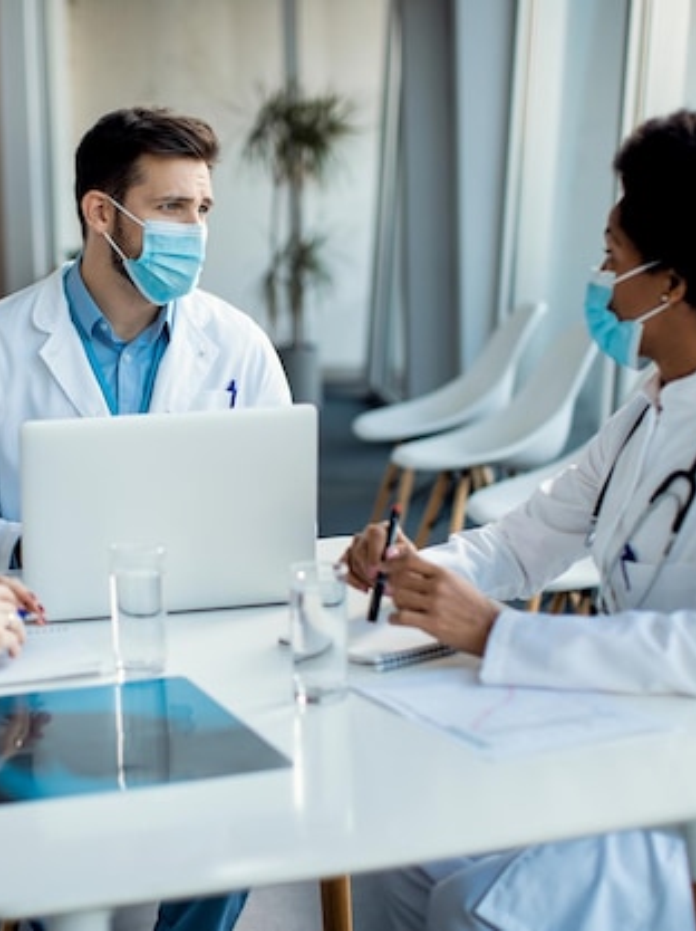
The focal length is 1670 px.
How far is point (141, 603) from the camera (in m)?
2.070
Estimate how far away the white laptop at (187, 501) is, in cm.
223.8
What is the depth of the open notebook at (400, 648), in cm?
212.5
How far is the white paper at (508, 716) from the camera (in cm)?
187.3
